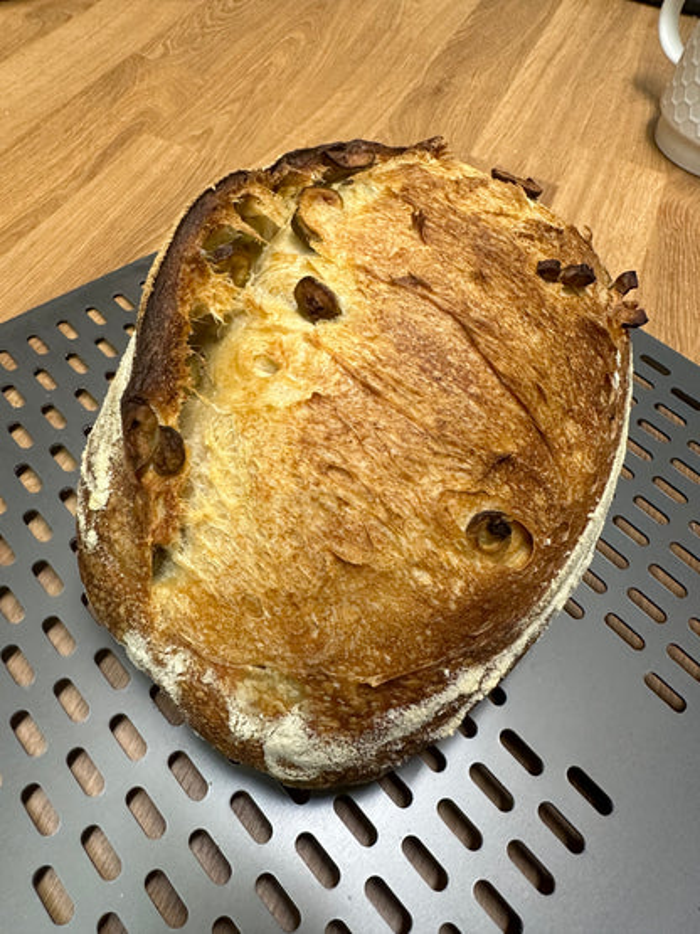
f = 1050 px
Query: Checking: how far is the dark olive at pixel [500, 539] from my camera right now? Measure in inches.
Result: about 12.4 inches
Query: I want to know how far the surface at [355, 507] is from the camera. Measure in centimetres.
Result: about 30.3 centimetres
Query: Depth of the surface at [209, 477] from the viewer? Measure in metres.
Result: about 0.312 metres
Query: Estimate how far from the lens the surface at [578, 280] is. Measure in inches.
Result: about 14.2 inches
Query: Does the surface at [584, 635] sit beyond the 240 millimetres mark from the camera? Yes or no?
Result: yes
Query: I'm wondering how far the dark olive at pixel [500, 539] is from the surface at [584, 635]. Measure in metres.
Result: about 0.086 metres
